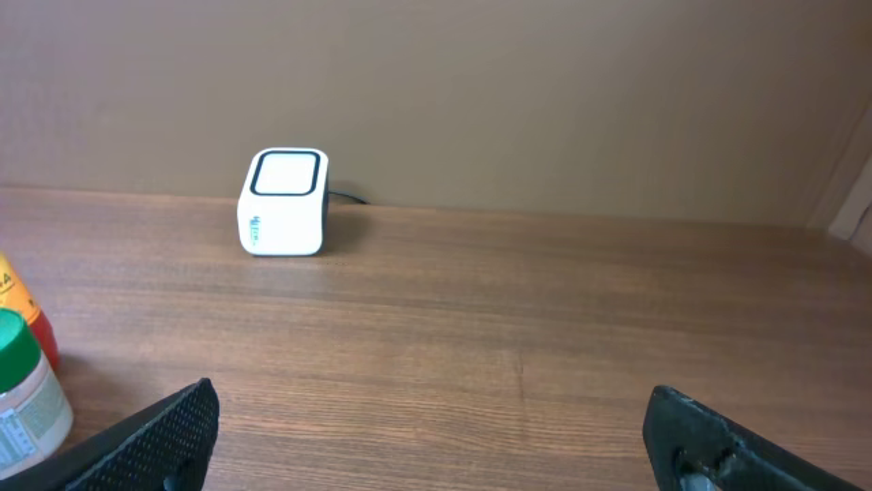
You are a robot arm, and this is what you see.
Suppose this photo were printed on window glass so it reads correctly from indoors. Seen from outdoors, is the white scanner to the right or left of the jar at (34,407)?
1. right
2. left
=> 2. left
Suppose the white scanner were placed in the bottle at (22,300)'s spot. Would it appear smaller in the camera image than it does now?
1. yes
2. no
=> 2. no
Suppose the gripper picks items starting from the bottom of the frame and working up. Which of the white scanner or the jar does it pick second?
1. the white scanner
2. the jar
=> 1. the white scanner
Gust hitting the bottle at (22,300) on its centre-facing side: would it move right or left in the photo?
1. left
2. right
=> 1. left
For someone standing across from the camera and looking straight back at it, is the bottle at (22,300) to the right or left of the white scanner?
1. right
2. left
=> 1. right
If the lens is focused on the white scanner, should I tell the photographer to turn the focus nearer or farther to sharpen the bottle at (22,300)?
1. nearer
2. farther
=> 1. nearer
